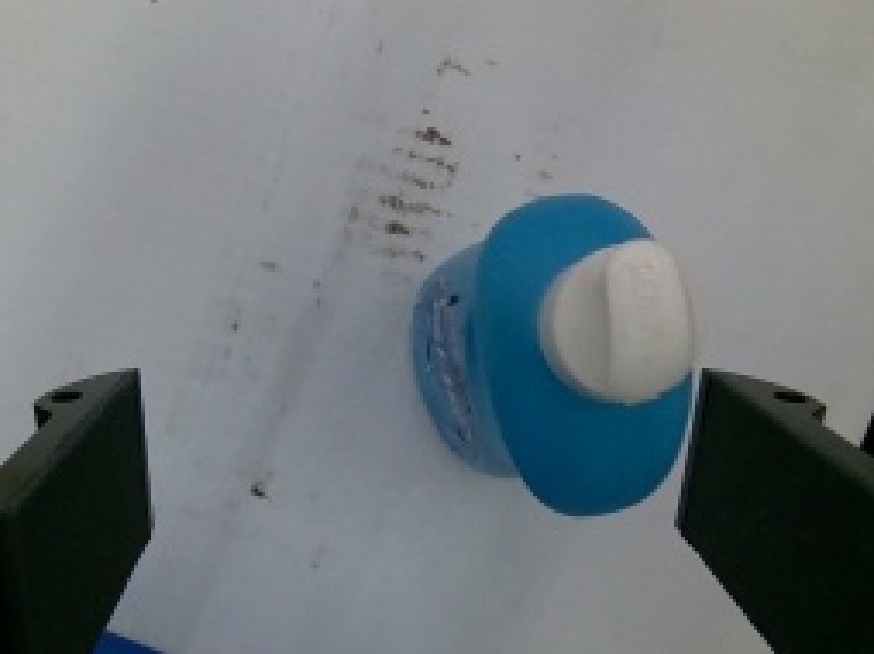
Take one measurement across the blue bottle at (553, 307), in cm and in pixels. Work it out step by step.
Real size ≈ 7.9 cm
Edges: (553, 197), (553, 507)
Size in pixels = 507 - 197 = 310 px
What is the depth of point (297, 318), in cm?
34.4
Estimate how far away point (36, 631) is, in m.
0.07
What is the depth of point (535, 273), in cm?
17.4
